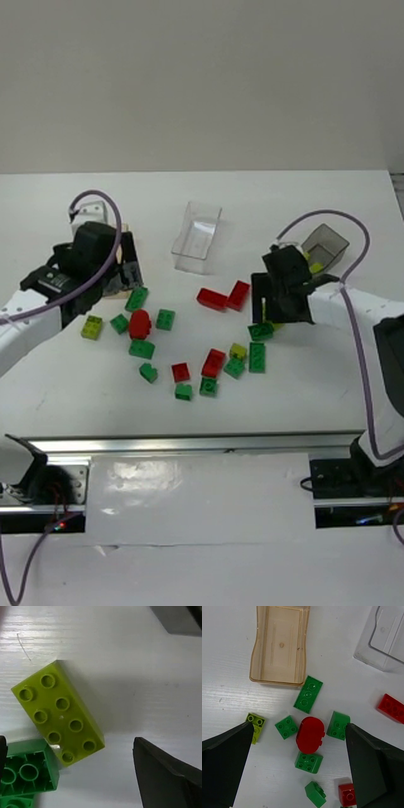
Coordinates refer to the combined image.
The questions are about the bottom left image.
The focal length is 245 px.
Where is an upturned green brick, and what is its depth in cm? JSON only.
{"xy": [26, 772], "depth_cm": 16.6}
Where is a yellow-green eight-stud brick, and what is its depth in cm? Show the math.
Location: (58, 713)
Endpoints: (34, 673), (84, 758)
Size in the image = √((84 - 34)² + (758 - 673)²) = 99 px
Actual size ≈ 6.3 cm
Distance = focal length × actual size / size in the image = 245 × 6.3 / 99 = 15.6 cm
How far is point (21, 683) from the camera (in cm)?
14.9
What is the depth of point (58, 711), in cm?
15.3
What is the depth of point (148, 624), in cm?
15.1
